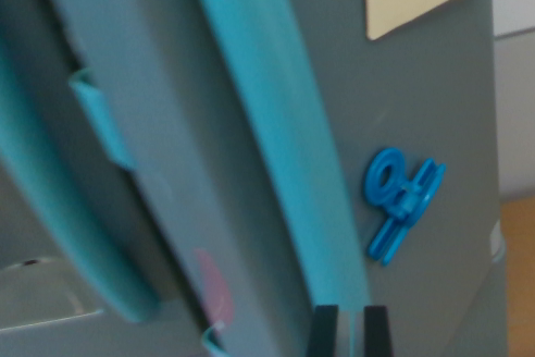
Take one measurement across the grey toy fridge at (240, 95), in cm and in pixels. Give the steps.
Real size ≈ 19.3 cm
Edges: (35, 98), (493, 92)
Size in the image = √((493 - 35)² + (98 - 92)²) = 458 px
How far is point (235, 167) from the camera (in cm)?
17.8
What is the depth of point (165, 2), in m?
0.150
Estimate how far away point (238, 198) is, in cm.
18.3
